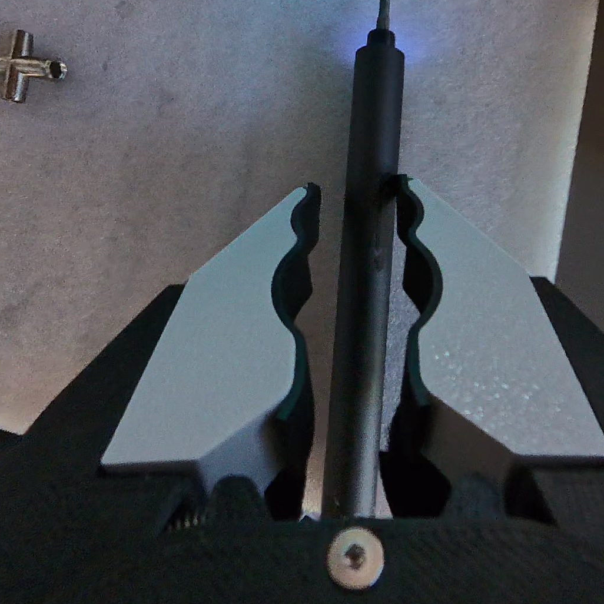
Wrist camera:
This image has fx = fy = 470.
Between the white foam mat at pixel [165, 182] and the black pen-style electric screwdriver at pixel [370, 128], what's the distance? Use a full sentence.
The direct distance between the white foam mat at pixel [165, 182] and the black pen-style electric screwdriver at pixel [370, 128] works out to 0.08 m.
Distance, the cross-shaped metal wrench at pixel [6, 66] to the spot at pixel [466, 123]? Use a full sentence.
The real-world distance between the cross-shaped metal wrench at pixel [6, 66] and the spot at pixel [466, 123] is approximately 0.17 m.
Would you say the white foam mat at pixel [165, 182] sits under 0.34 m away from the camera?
Yes.
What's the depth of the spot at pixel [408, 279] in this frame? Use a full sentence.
Seen from the camera, the spot at pixel [408, 279] lies at a depth of 0.11 m.
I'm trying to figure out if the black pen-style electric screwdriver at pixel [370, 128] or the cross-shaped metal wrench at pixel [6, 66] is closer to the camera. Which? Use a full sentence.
Between the black pen-style electric screwdriver at pixel [370, 128] and the cross-shaped metal wrench at pixel [6, 66], the lens is nearest to the black pen-style electric screwdriver.
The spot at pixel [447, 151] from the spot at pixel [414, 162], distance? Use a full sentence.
In the real scene, the spot at pixel [447, 151] and the spot at pixel [414, 162] are separated by 0.01 m, point to point.
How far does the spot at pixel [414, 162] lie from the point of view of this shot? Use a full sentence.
The estimated depth of the spot at pixel [414, 162] from the camera is 0.15 m.
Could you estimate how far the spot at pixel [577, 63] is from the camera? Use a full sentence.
The camera is separated from the spot at pixel [577, 63] by 0.14 m.
